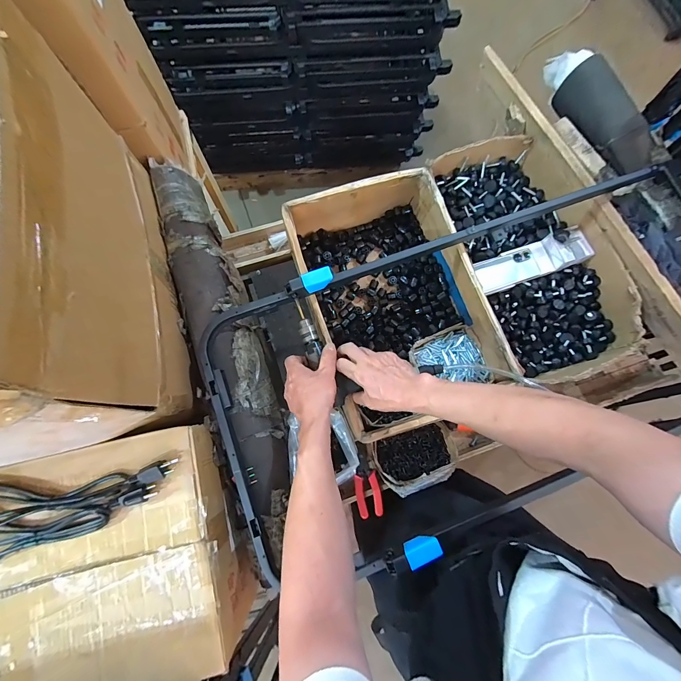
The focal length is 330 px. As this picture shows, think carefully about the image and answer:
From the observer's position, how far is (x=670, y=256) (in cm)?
70.1

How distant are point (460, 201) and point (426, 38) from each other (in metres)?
0.680

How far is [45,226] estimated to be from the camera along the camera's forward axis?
0.332m

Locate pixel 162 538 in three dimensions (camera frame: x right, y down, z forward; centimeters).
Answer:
(-26.5, 29.6, 48.5)

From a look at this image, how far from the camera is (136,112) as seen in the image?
2.026 ft

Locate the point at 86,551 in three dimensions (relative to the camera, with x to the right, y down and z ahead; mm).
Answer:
(-377, 314, 485)

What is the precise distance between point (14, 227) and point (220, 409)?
35.5cm

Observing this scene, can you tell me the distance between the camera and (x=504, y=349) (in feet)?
2.107

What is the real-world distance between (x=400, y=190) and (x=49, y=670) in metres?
1.037

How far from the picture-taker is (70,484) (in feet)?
1.612

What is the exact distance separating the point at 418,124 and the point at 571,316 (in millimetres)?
1035

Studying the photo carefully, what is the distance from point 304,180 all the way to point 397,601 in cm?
165.1

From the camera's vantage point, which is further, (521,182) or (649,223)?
(521,182)

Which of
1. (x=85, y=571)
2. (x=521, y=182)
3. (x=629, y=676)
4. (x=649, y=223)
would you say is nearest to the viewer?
(x=629, y=676)

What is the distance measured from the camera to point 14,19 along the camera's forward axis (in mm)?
392

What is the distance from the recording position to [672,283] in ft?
2.325

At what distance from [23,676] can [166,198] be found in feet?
2.581

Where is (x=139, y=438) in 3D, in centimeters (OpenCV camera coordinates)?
(-31.3, 15.4, 50.8)

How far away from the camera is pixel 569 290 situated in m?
0.802

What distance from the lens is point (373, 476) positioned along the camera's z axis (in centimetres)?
75.3

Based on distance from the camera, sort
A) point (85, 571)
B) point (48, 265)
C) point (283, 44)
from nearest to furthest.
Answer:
point (48, 265), point (85, 571), point (283, 44)

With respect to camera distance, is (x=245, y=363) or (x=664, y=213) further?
(x=664, y=213)
